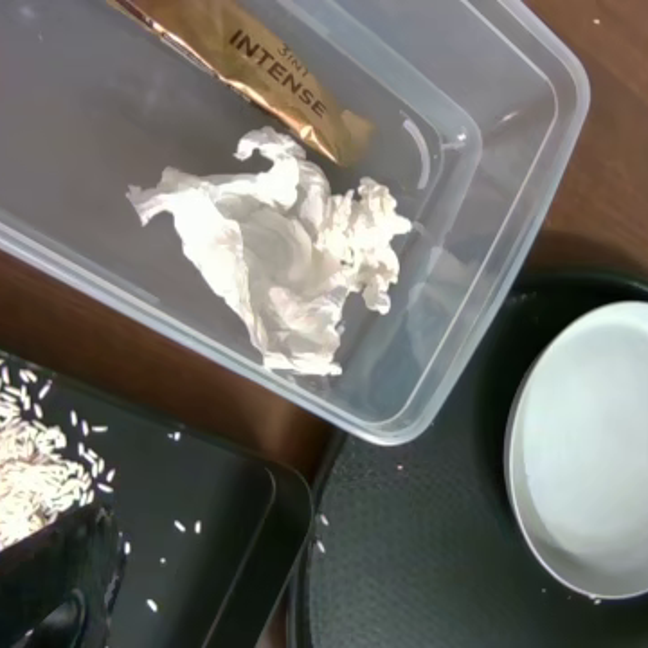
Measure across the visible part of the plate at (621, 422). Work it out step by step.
True size: about 18.6 cm
Edges: (621, 303), (621, 596)
Size in the image = 596 - 303 = 293 px
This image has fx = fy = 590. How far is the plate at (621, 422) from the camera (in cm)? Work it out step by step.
Distance from the camera = focal length * true size / size in the image = 590 * 18.6 / 293 = 37.5 cm
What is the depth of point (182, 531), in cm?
27.8
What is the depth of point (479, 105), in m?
0.319
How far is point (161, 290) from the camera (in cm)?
27.5
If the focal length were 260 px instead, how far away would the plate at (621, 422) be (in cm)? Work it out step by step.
Distance from the camera = focal length * true size / size in the image = 260 * 18.6 / 293 = 16.5 cm
